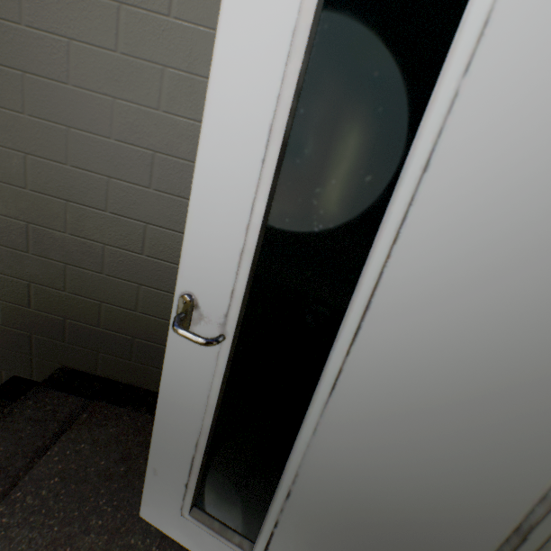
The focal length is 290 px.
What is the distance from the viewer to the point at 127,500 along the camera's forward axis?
1.21 meters

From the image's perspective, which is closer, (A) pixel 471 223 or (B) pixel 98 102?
(A) pixel 471 223

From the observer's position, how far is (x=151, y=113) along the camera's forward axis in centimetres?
124

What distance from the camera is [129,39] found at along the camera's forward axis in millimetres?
1152

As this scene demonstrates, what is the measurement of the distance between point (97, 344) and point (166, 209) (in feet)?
3.03

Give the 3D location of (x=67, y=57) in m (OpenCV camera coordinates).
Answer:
(-0.87, -0.91, 1.19)

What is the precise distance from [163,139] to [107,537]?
1.60m

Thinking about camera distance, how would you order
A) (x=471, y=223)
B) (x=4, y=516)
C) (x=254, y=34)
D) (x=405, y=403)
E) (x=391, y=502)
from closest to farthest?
(x=471, y=223) → (x=254, y=34) → (x=405, y=403) → (x=391, y=502) → (x=4, y=516)

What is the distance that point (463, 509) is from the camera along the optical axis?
69 cm

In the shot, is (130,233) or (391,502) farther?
(130,233)

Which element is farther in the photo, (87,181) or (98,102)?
(87,181)

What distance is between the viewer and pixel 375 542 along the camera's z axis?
806 mm

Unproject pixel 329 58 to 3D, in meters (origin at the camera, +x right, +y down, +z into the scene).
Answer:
(0.11, -0.43, 0.57)

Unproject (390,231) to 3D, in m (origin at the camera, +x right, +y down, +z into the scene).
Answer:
(0.23, -0.09, 0.58)

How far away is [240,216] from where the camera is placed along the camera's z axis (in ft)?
2.27

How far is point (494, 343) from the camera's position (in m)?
0.58

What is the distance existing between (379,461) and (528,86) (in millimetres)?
840

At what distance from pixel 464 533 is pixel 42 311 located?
6.69ft

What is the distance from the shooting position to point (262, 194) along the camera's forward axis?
648 millimetres

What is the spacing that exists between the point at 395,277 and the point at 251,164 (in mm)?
404

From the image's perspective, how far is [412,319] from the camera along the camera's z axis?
0.62 meters

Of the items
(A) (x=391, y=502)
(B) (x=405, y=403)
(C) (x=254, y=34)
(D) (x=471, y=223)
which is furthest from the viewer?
(A) (x=391, y=502)

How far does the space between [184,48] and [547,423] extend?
5.31ft
